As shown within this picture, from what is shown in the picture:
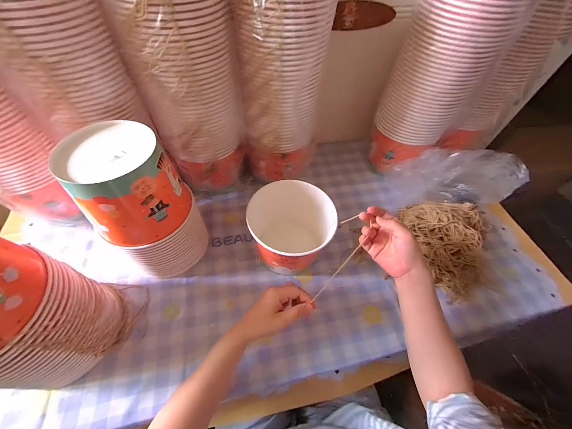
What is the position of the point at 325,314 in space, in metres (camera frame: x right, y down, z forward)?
(0.079, 0.196, 0.481)

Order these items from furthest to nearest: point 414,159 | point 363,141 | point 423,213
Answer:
point 363,141 > point 414,159 > point 423,213

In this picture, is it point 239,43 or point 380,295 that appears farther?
point 380,295

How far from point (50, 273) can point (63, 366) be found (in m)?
0.144

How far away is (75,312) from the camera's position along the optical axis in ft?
1.149

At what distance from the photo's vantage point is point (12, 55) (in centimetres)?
30.8

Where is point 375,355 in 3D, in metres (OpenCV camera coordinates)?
(0.163, 0.259, 0.449)

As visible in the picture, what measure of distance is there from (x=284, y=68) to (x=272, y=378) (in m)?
0.517

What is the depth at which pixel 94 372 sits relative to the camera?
0.411 m

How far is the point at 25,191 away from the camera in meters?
0.458

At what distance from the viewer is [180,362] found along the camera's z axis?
0.423 metres

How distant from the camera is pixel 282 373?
426mm

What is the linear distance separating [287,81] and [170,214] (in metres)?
0.292

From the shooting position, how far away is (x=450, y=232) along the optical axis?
52.9 centimetres

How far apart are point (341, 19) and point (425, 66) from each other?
20.3cm

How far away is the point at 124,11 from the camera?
1.031ft

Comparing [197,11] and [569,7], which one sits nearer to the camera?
[197,11]

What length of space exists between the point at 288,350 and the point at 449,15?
0.627m

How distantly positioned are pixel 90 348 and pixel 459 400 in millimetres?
547

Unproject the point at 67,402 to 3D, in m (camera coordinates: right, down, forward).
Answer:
(-0.341, 0.293, 0.384)

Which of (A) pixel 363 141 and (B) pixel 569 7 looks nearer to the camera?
(B) pixel 569 7

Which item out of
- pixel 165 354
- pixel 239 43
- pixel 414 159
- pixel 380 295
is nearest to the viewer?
pixel 239 43

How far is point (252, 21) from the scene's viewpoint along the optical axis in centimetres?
35.4
